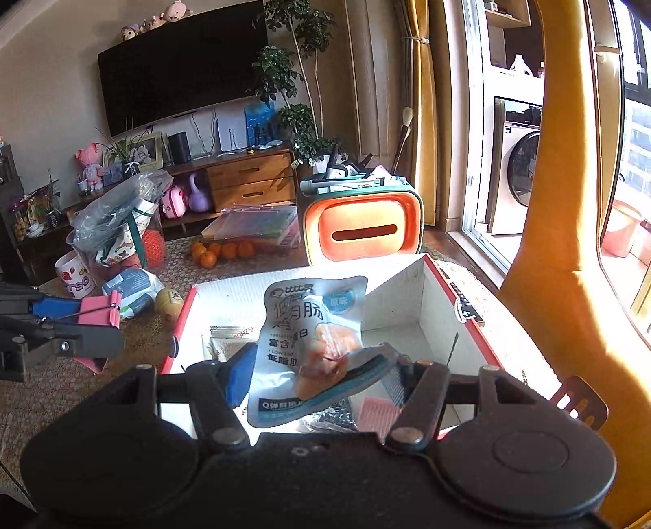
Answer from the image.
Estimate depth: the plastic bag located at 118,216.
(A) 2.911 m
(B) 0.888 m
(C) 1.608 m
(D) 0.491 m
(D) 0.491 m
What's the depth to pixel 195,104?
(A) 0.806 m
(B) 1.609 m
(B) 1.609 m
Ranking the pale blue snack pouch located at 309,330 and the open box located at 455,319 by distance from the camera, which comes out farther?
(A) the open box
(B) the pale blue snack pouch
(A) the open box
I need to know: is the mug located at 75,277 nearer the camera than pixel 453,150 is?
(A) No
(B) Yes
(B) Yes
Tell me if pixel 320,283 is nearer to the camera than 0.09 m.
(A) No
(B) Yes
(A) No
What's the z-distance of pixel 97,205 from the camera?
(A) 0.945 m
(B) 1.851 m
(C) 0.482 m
(C) 0.482 m
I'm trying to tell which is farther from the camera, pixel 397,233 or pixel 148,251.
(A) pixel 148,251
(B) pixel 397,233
(A) pixel 148,251
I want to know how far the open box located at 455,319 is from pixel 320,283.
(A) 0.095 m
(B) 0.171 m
(B) 0.171 m
